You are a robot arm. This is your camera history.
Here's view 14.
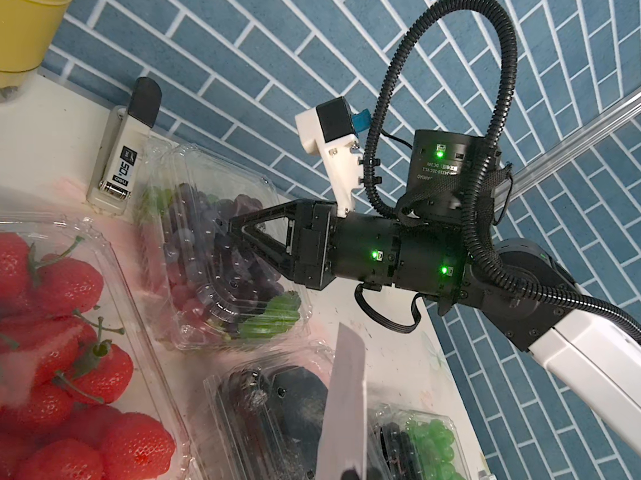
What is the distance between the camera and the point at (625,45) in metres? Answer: Roughly 0.579 m.
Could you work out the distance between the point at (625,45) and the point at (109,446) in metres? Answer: The distance is about 0.825 m.
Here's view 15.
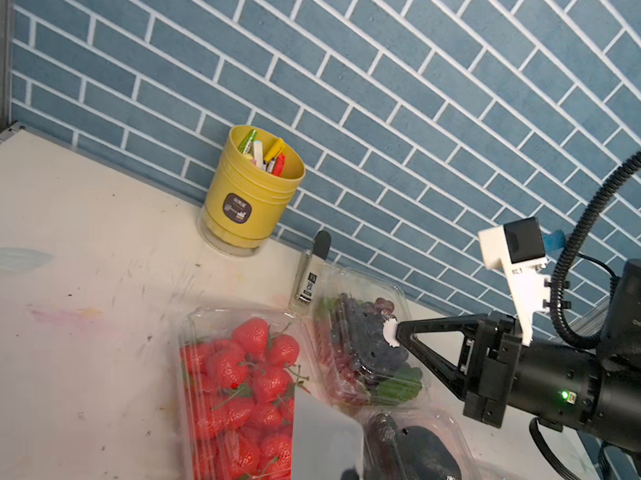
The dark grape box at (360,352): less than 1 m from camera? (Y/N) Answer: Y.
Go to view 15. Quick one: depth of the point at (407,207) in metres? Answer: Close to 0.676 m.
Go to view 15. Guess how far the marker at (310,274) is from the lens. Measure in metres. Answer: I'd say 0.580 m.
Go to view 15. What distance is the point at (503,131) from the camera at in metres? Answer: Depth: 0.587 m.
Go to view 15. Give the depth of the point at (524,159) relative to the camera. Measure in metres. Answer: Maybe 0.615 m.
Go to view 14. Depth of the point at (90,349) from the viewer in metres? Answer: Depth: 0.250 m.
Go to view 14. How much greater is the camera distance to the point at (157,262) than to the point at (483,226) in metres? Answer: Looks like 0.098 m.
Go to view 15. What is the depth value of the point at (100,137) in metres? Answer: Looks like 0.582 m.
